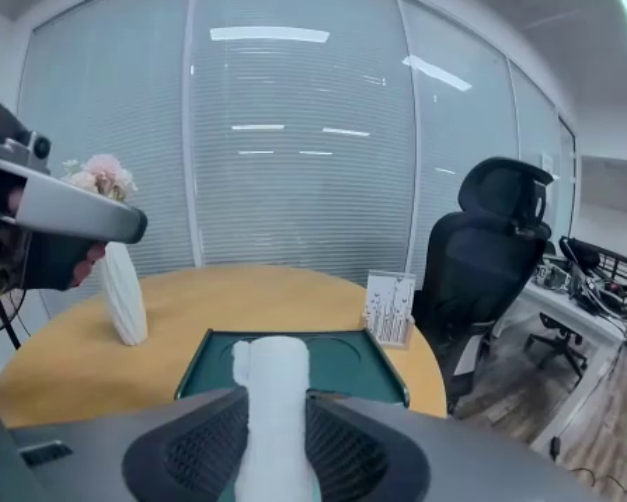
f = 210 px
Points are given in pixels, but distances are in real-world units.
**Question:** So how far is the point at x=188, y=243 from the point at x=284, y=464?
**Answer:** 101.1 centimetres

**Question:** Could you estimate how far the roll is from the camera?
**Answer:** 8.6 centimetres

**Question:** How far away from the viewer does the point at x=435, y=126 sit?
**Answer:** 110.9 centimetres

